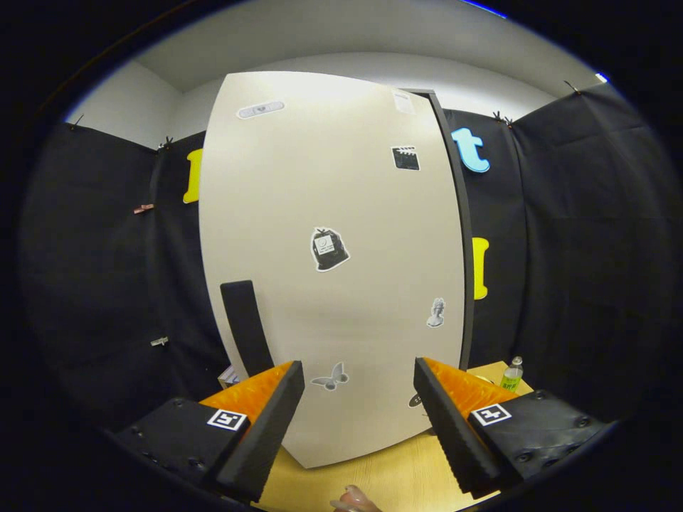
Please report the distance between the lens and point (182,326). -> 76.7 cm
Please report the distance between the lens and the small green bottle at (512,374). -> 43.9 cm
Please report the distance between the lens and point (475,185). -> 92.0 cm
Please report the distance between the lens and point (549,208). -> 75.2 cm
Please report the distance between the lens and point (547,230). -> 78.3 cm
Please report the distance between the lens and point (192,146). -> 83.0 cm
